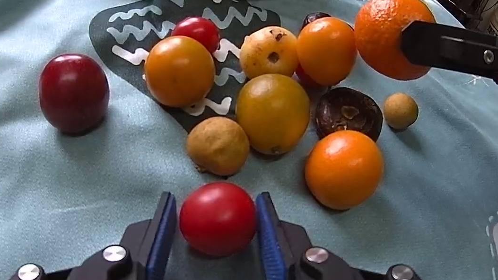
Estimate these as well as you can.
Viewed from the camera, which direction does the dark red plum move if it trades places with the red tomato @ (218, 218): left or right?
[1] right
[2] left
[1] right

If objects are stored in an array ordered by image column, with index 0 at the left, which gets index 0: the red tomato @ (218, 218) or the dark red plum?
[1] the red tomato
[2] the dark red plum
[2] the dark red plum

